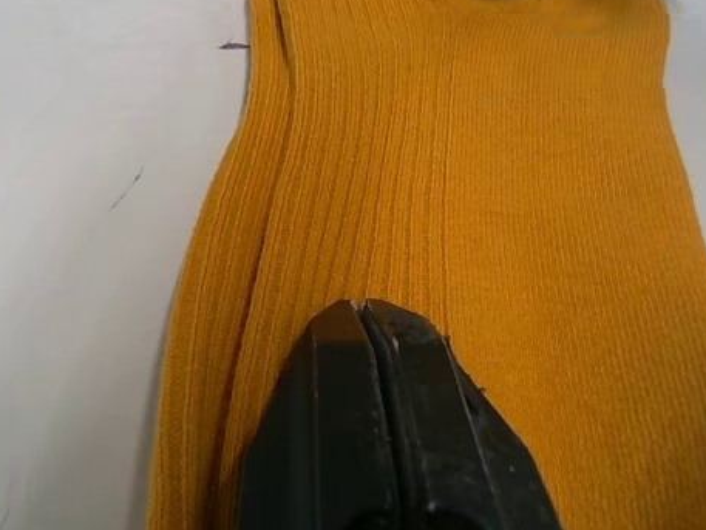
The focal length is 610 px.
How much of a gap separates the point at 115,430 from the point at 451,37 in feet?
0.370

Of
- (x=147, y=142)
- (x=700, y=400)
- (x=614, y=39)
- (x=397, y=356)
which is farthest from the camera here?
(x=614, y=39)

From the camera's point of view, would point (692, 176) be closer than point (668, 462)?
No

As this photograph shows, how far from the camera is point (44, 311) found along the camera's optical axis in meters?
0.096

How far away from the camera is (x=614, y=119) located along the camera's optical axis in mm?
134

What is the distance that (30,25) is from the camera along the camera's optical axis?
13.5 centimetres

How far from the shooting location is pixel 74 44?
0.132 meters

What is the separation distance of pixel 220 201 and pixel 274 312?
0.077 ft

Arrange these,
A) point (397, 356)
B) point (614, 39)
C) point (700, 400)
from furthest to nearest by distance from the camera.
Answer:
point (614, 39) > point (700, 400) > point (397, 356)

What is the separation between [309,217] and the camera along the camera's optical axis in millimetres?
106

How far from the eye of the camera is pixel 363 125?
12.2cm

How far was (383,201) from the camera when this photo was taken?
0.112 m

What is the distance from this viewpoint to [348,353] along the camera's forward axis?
0.243 ft

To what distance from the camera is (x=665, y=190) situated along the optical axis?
4.77 inches

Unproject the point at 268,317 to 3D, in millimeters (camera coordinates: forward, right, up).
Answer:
(95, -13, -8)

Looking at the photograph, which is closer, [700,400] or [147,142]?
[700,400]

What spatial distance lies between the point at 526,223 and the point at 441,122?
2.8 centimetres

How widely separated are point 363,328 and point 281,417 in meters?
0.019

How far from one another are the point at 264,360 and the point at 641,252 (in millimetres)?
70

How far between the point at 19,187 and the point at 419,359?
82mm

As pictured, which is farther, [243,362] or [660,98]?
[660,98]

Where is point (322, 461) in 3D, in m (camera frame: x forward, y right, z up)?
(0.060, -0.003, -0.019)

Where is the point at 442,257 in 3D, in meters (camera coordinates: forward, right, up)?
(0.109, 0.016, 0.001)
